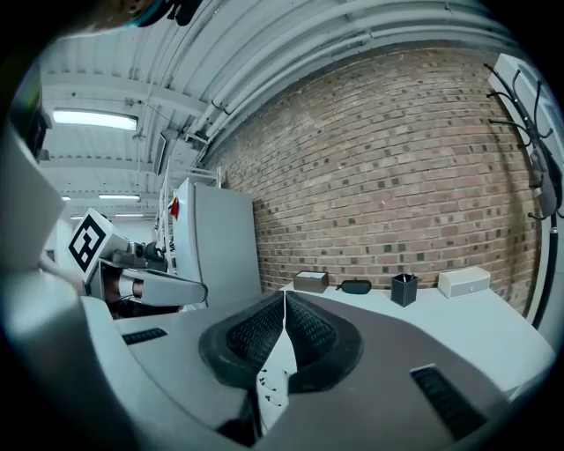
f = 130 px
1. Need depth of point <361, 222> from the camera. Give it in cm. A rough figure will do. Digits only.
70
2. Next: depth of point <231, 129> minus depth of point <183, 181>. Give it in cm. A rough figure will do. Digits only.
24
3. checking depth order, point <231, 185> or point <389, 151> nearer the camera?
point <389, 151>
4. Is point <276, 274> more in the foreground than point <374, 143>? Reply YES or NO.
NO.
